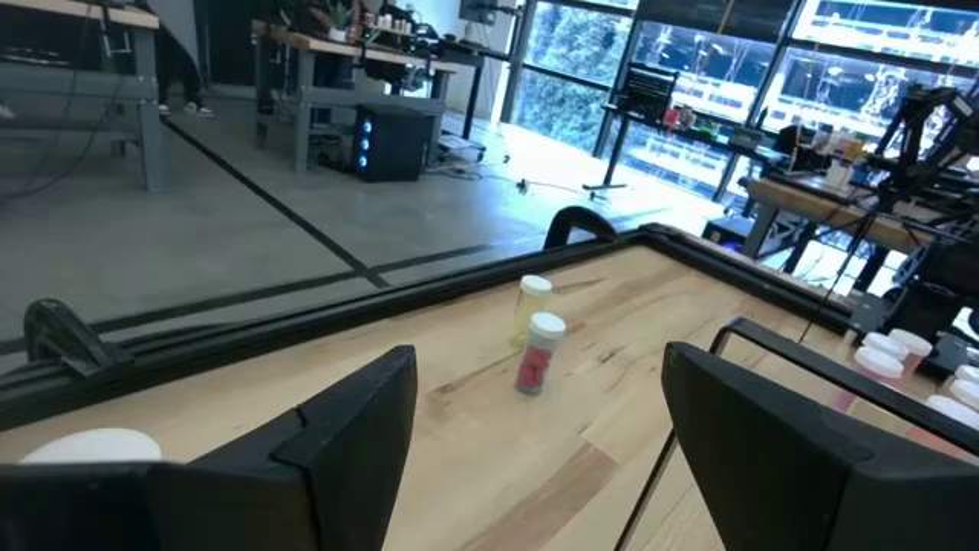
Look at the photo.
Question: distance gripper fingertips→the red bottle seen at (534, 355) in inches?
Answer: Approximately 10.7 inches.

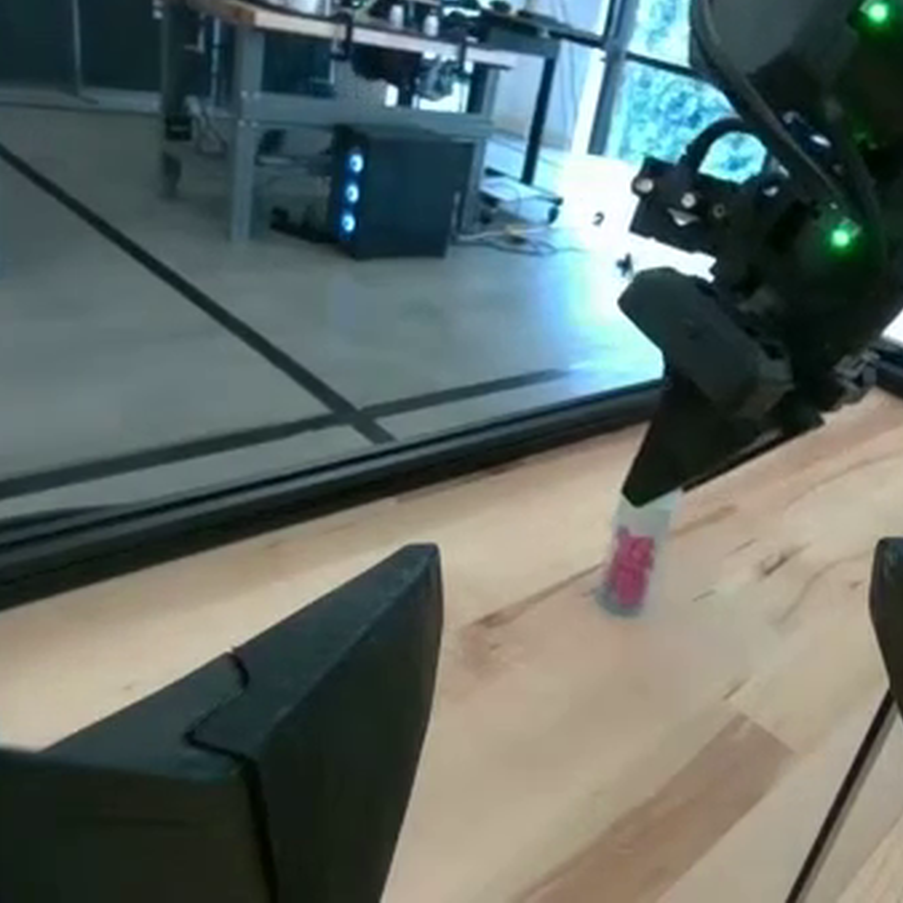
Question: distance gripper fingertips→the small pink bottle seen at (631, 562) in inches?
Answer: Approximately 11.0 inches.

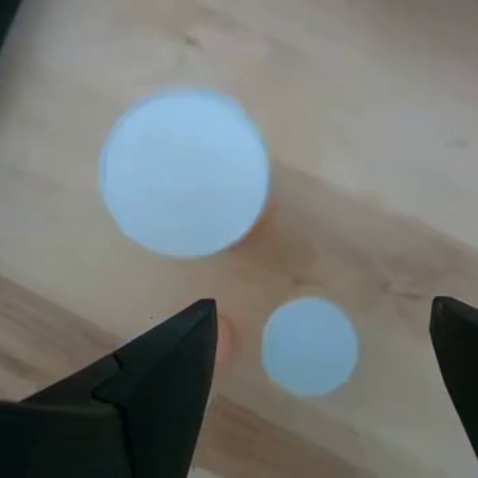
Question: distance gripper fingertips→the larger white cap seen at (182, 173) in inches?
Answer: Approximately 2.1 inches.

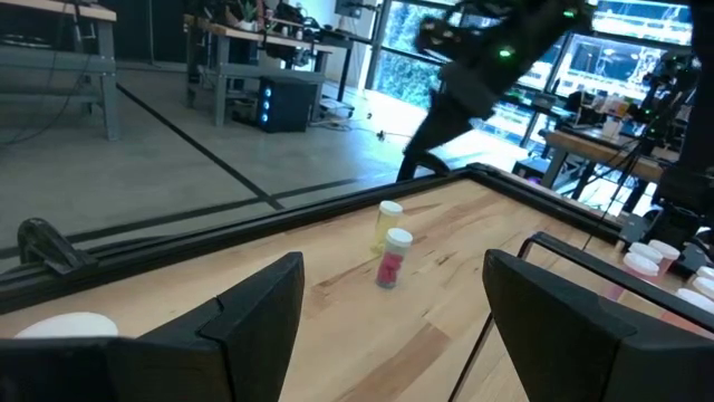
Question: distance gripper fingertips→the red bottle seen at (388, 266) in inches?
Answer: Approximately 11.0 inches.

